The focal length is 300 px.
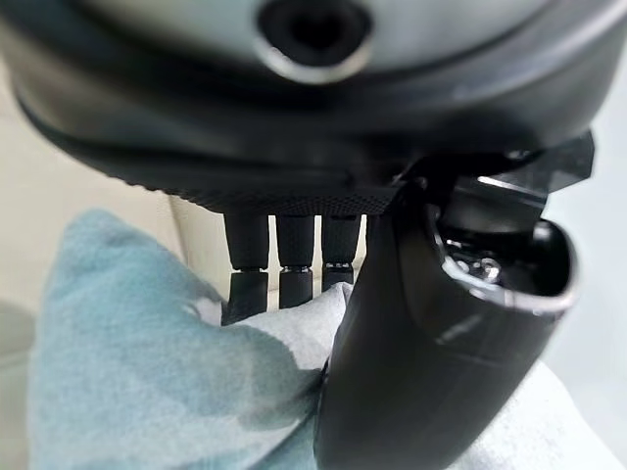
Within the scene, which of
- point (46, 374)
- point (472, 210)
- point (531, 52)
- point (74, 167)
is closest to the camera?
point (531, 52)

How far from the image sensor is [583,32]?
0.041 m

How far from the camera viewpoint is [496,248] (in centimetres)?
6.7

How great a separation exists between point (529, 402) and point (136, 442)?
0.433 feet

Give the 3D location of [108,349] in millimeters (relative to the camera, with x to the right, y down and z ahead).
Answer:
(-69, 32, 94)

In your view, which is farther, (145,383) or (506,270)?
(145,383)

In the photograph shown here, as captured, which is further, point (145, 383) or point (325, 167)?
point (145, 383)

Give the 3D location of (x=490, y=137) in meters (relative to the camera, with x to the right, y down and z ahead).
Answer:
(0.029, -0.019, 0.053)

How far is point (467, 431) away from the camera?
0.073 m

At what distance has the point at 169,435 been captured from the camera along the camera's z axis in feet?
0.286

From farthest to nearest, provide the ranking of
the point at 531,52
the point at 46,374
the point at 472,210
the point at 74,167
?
the point at 74,167
the point at 46,374
the point at 472,210
the point at 531,52

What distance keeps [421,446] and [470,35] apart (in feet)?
0.295

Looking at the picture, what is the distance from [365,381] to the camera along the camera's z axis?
0.263ft

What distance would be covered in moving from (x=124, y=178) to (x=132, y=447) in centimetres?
7.4

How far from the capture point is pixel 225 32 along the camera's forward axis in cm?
4.3

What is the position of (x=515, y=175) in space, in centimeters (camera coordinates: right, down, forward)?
(3.9, -1.5, 6.2)

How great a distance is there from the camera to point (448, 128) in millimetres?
51

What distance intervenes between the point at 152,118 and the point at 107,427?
8.6 centimetres

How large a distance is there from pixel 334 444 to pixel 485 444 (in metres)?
0.052

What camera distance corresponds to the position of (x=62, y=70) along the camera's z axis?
4.2 cm

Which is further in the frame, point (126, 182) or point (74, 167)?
point (74, 167)

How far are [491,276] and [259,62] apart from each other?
6.1cm

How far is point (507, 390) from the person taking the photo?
66 mm
